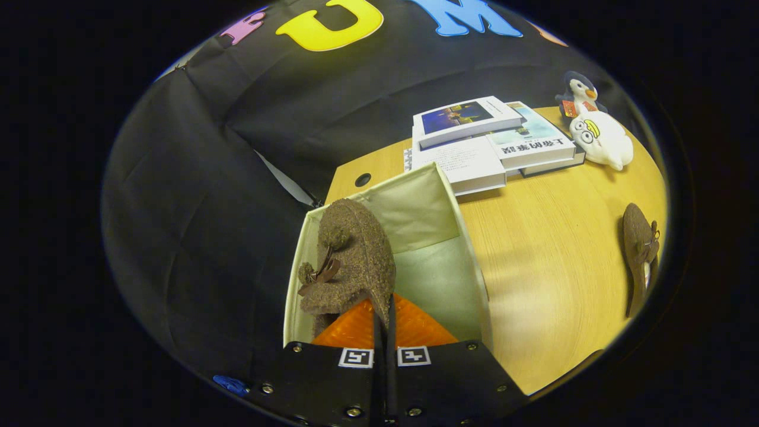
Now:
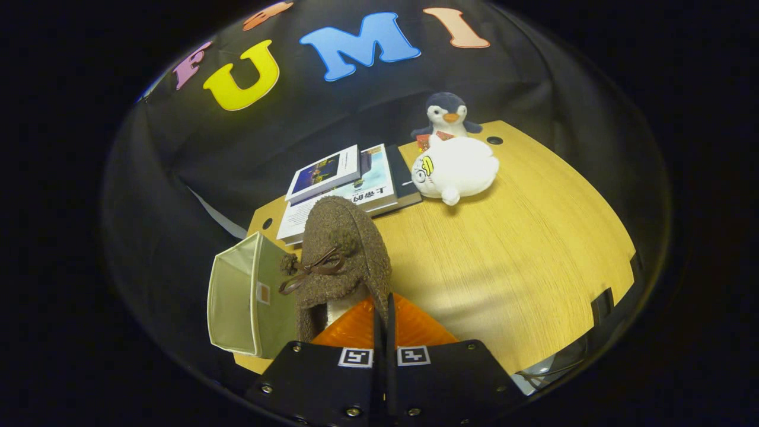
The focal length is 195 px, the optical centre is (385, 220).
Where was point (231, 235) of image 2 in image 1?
[296, 199]
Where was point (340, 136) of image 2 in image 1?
[453, 91]
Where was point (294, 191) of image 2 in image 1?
[427, 132]
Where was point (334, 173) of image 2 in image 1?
[488, 116]
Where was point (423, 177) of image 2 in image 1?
[590, 138]
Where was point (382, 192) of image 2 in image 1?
[561, 143]
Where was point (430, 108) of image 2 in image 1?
[573, 80]
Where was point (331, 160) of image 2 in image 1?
[467, 105]
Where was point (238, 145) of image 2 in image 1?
[323, 88]
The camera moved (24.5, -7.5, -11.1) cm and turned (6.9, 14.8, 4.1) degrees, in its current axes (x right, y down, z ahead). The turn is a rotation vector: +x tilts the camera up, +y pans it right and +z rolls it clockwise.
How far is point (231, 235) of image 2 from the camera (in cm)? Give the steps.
Match in image 1: (296, 199)
Lens distortion: too large to triangulate
Depth by eye ≈ 87.1 cm
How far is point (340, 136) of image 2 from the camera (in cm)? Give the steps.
Match in image 1: (453, 91)
Lens distortion: too large to triangulate
Depth by eye ≈ 66.9 cm
